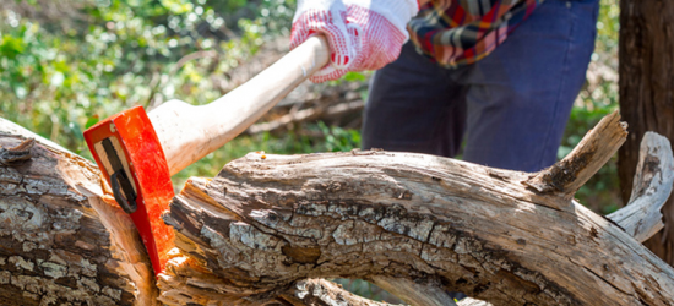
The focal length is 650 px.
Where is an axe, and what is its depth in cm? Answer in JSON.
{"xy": [185, 141], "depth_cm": 76.8}
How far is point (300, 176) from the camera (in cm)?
68.9
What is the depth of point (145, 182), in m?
0.71
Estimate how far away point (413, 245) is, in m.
0.68
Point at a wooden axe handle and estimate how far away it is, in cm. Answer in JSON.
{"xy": [232, 107], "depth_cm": 79.6}
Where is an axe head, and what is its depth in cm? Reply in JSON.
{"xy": [136, 176], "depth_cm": 69.9}
